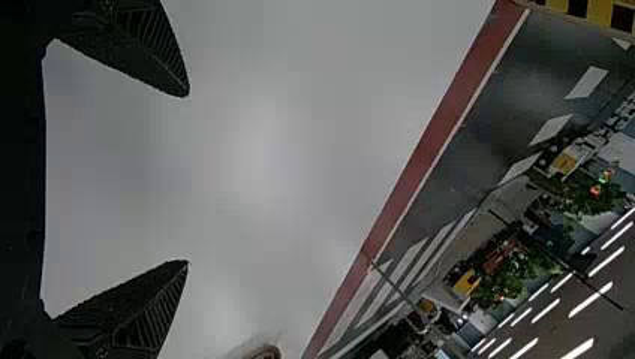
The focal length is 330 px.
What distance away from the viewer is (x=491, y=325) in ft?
29.696

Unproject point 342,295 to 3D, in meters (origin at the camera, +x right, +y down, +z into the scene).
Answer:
(0.298, 1.421, 3.920)

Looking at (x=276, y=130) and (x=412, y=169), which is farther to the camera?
(x=412, y=169)

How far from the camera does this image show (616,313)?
17.353ft

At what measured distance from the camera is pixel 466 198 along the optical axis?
4827 mm

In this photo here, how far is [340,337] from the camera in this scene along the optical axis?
5.411 meters

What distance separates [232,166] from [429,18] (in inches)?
10.43

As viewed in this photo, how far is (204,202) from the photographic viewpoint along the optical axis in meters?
0.310

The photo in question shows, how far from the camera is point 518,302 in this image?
9.114 m

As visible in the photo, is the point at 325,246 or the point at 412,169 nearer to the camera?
the point at 325,246

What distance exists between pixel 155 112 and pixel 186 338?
36.3 cm

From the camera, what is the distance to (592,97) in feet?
20.793

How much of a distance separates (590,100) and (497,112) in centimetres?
479.8

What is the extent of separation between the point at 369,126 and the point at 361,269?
139.69 inches

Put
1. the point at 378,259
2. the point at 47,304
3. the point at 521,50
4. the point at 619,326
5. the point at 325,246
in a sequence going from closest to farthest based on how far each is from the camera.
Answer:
the point at 47,304, the point at 325,246, the point at 521,50, the point at 378,259, the point at 619,326

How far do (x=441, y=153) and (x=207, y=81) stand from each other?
10.036 feet

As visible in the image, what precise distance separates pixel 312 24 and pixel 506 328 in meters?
10.809

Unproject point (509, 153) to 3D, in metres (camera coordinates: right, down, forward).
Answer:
(2.891, -0.376, 4.842)

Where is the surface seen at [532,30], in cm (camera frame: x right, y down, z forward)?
(177.8, -122.5, 265.6)

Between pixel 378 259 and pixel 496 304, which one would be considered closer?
pixel 378 259

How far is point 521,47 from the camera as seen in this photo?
2.722 m

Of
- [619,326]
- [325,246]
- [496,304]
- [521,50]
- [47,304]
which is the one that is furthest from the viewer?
[496,304]

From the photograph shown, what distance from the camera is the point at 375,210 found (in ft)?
1.979
